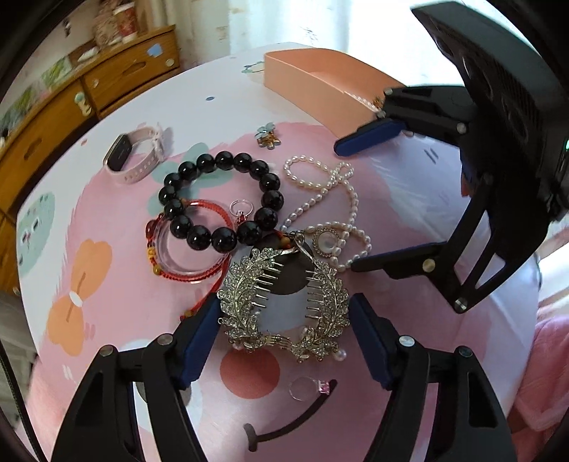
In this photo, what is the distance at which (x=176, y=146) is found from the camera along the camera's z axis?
0.178 metres

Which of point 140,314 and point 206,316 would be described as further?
point 140,314

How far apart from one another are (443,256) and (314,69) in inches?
12.66

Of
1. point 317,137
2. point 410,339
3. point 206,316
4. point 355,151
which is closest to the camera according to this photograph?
point 410,339

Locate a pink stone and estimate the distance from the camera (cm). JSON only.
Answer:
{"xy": [324, 387], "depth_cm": 10.5}

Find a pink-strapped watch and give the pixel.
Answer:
[135, 160]

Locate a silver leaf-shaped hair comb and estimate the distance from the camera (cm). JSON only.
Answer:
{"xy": [285, 305], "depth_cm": 12.6}

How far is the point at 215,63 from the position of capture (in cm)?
28.0

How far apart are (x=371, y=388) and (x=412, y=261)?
0.082 metres

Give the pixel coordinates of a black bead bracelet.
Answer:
(224, 160)

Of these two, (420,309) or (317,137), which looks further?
(317,137)

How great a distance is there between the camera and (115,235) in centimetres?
13.6

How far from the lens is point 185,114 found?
202 mm

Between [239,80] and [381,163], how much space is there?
223mm

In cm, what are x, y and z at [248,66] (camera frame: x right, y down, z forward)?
(-5.7, -28.5, 27.0)

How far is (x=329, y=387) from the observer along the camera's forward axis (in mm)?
105

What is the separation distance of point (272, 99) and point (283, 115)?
0.038 m

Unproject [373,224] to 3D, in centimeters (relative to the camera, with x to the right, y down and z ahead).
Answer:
(6.7, -1.3, 15.3)

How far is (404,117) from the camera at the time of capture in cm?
11.5

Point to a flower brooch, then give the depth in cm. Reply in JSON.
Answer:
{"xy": [268, 137], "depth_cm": 17.3}

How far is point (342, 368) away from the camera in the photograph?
11.1 centimetres

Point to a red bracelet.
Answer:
[209, 273]

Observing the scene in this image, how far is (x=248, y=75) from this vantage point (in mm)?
252
